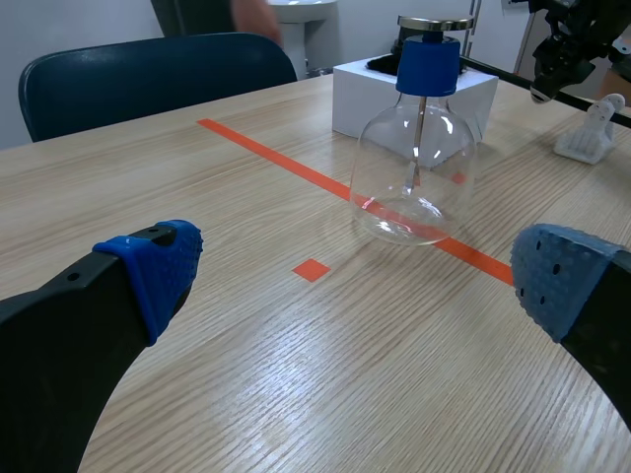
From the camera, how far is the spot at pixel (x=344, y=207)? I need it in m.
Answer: 0.345
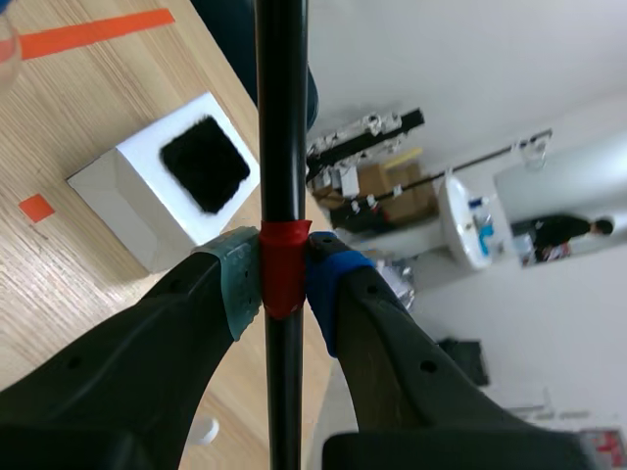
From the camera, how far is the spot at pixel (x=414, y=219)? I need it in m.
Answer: 2.239
